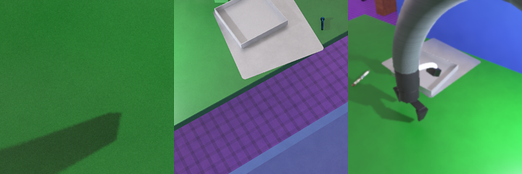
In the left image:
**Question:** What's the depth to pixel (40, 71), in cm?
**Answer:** 12.4 centimetres.

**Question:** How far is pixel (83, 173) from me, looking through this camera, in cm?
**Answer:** 17.1 centimetres.

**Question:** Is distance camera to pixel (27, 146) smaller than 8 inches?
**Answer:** Yep.

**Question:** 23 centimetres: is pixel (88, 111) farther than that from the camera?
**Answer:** Nope.

